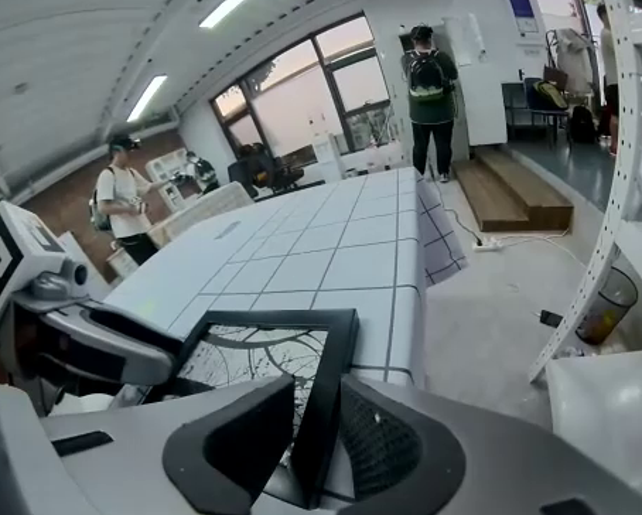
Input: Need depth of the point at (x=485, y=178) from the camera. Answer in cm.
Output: About 185.0 cm.
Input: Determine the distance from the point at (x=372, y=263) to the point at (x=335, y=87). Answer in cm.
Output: Approximately 418.3 cm.
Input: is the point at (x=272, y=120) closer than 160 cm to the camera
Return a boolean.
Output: False
